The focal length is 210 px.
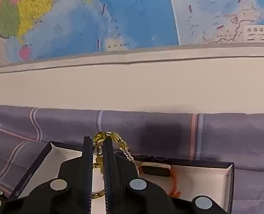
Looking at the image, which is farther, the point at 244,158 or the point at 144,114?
the point at 144,114

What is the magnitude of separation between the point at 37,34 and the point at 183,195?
1.117ft

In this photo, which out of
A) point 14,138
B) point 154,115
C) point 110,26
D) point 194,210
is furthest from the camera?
point 14,138

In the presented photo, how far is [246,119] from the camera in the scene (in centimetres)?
29.3

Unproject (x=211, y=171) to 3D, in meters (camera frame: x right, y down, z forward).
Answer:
(0.110, 0.089, 0.267)

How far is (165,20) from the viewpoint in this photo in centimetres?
25.2

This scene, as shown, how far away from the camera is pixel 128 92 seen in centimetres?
34.8

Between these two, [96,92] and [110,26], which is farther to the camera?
[96,92]

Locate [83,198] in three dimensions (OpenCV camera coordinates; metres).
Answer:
(-0.016, 0.034, 0.072)

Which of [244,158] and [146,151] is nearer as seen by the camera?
[244,158]

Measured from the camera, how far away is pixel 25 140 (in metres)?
0.423

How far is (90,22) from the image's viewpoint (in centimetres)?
28.3

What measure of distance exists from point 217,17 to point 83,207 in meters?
0.250

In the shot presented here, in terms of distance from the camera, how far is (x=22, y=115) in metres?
0.452

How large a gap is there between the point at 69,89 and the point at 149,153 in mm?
188

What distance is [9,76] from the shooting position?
1.377 ft

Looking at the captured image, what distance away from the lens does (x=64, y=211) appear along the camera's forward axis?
0.064 metres

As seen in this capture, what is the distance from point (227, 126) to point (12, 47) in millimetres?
412

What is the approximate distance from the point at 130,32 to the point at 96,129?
19.1 cm

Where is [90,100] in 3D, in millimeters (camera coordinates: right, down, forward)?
(-76, -11, 385)

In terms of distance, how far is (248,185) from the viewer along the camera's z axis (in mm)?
248

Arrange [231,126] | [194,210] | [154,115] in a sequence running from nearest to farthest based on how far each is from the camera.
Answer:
[194,210]
[231,126]
[154,115]

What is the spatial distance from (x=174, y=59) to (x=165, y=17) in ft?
0.204
